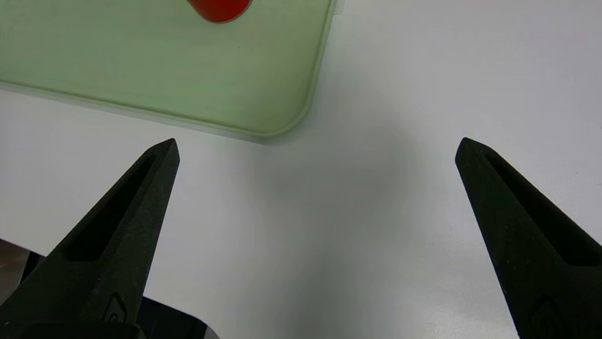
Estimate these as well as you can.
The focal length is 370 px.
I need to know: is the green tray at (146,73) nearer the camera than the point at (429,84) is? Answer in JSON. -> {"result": false}
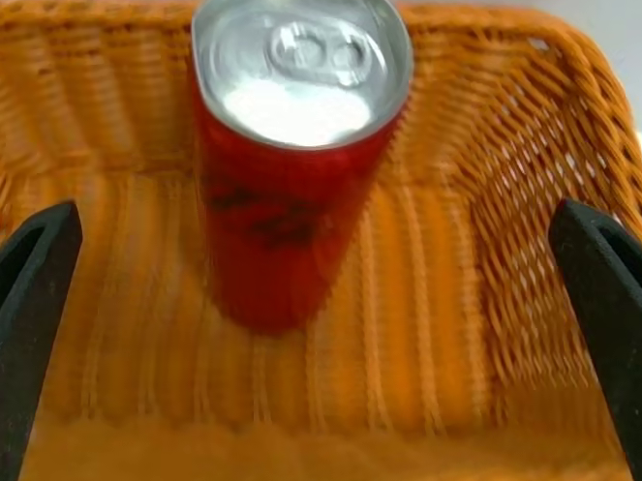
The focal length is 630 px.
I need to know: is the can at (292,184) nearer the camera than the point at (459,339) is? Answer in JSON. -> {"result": true}
